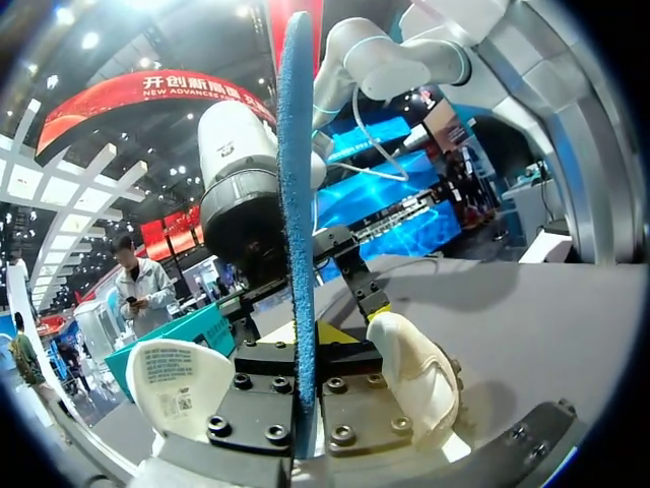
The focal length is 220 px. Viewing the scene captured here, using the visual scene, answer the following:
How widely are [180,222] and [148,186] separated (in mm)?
1443

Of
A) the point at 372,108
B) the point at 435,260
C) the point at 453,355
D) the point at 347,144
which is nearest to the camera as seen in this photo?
the point at 453,355

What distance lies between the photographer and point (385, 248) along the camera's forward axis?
94.74 inches

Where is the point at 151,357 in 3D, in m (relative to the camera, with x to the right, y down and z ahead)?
(-0.092, 0.063, 0.080)

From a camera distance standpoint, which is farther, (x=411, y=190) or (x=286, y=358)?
(x=411, y=190)

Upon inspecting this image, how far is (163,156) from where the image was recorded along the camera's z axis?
3881 mm

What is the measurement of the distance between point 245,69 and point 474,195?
530.3 cm

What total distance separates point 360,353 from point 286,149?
0.260 ft

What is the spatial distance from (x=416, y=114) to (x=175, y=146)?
557.8 cm

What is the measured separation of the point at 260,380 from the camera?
0.219 feet

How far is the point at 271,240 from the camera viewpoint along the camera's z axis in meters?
0.146

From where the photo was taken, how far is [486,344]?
0.154 meters

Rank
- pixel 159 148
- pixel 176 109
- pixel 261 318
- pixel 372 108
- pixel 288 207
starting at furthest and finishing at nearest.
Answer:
pixel 159 148
pixel 176 109
pixel 372 108
pixel 261 318
pixel 288 207

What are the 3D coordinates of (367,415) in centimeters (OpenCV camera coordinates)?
(1.5, 5.3, 4.9)

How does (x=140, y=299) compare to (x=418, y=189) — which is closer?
(x=140, y=299)

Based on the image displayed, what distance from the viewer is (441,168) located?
3462 mm

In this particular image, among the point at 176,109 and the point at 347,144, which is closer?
the point at 347,144

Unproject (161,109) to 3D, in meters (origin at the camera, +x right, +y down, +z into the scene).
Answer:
(-3.066, -2.635, 2.763)

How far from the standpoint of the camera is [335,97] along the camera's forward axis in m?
0.402

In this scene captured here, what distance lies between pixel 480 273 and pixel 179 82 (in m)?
4.862

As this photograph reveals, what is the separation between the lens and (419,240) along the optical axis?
2.422 meters

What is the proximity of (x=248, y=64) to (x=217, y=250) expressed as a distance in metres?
5.299

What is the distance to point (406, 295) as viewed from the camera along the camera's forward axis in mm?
398
